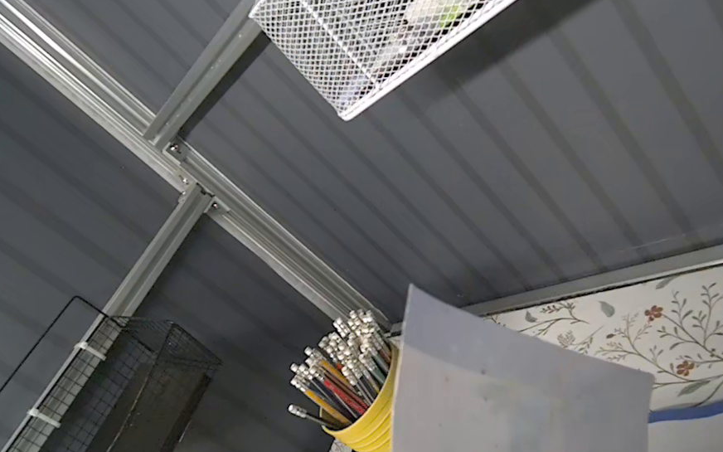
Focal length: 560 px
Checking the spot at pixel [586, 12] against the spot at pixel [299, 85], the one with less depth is the spot at pixel [586, 12].
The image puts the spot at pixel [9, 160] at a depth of 73.4 cm.
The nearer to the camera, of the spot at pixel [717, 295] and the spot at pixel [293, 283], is the spot at pixel [717, 295].
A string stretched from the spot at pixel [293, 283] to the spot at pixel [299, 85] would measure 33.3 cm.
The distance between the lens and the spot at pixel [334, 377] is 59.0 cm.
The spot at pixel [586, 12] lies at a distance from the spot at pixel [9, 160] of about 68.0 cm.
